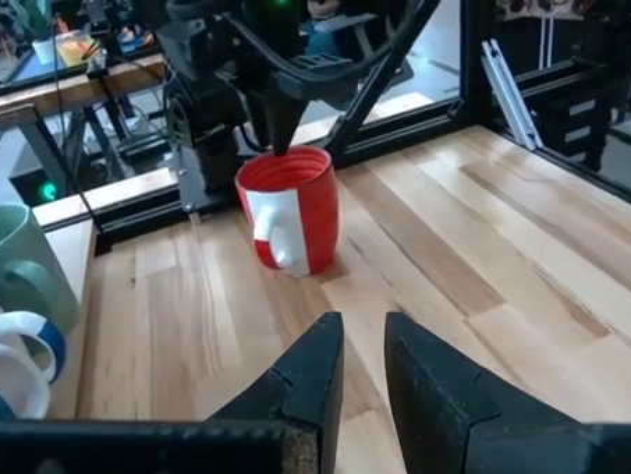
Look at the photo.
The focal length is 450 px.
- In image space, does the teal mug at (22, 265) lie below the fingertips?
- No.
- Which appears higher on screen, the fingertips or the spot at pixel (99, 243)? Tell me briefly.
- The spot at pixel (99, 243) is higher in the picture.
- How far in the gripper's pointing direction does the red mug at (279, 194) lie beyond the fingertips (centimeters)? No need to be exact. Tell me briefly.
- Looks like 27 centimetres.
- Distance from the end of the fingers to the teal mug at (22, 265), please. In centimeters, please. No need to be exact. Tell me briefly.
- Around 30 centimetres, I'd say.
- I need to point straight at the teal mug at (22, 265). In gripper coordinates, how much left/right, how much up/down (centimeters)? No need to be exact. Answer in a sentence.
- It's 22 centimetres left and 6 centimetres down in the gripper's frame.
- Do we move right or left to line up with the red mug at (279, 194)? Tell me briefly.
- left
